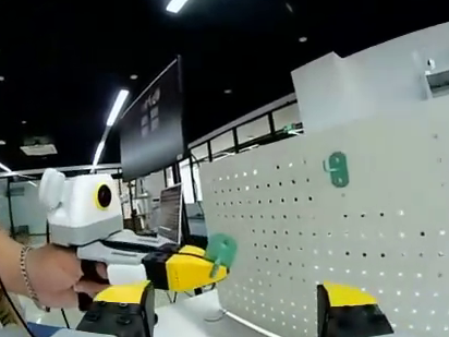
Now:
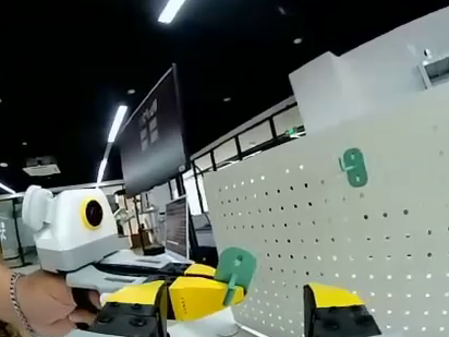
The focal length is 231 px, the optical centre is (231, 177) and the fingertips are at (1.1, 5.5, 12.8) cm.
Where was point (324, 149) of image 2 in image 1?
[310, 151]
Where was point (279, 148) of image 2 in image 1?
[270, 146]
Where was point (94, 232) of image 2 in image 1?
[103, 213]
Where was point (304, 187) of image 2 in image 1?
[291, 183]
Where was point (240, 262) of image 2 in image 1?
[225, 246]
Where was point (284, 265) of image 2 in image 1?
[269, 255]
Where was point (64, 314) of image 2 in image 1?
[70, 284]
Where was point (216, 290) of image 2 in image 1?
[204, 267]
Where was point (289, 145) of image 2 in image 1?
[280, 144]
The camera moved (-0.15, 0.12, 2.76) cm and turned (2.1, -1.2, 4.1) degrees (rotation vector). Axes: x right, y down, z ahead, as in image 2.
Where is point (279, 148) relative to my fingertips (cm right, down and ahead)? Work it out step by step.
In image 1: (270, 146)
Lens distortion: small
Corrected for the turn = (270, 146) rotated by (-2.1, 1.2, -4.1) degrees = (273, 152)
Disparity in x = 273 - 279 = -6 px, too small to triangulate
Estimated depth ≈ 33.0 cm
Right of the camera = (x - centre x) * depth / focal length = (279 - 231) * 33.0 / 231 = 6.9 cm
Down from the camera = (y - centre y) * depth / focal length = (148 - 177) * 33.0 / 231 = -4.1 cm
Offset = (right, down, depth) - fingertips = (6.9, -4.1, 33.0) - (1.1, 5.5, 12.8) = (5.8, -9.6, 20.2) cm
Between the fingers? no
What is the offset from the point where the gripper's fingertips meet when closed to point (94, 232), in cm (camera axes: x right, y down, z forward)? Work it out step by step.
In image 1: (103, 213)
Lens distortion: too large to triangulate
Estimated depth ≈ 16.4 cm
Right of the camera ≈ -11.5 cm
Down from the camera ≈ 4.6 cm
Offset = (right, down, depth) - fingertips = (-11.5, 4.6, 16.4) - (1.1, 5.5, 12.8) = (-12.6, -0.9, 3.6) cm
Between the fingers? no
